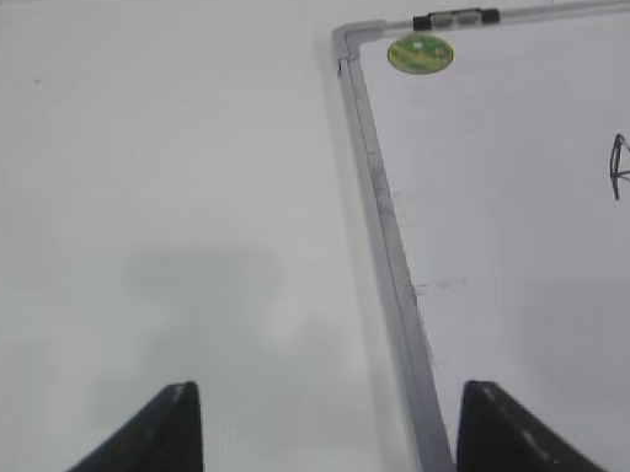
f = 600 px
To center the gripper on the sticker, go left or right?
Right.
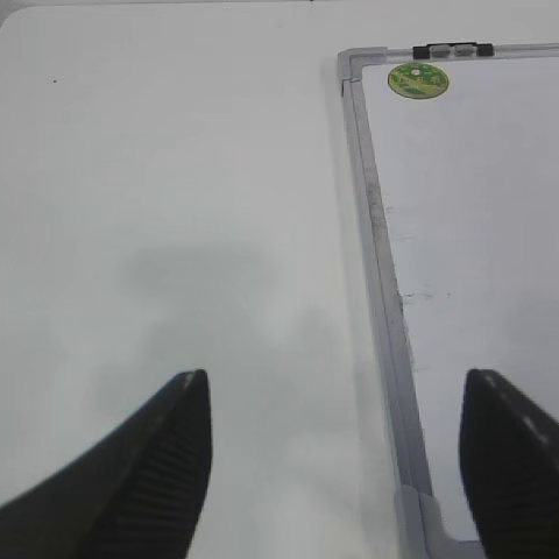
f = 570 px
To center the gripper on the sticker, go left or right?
Right.
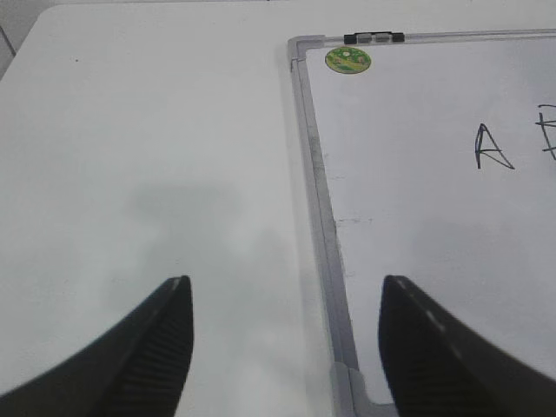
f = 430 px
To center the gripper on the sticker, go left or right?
Right.
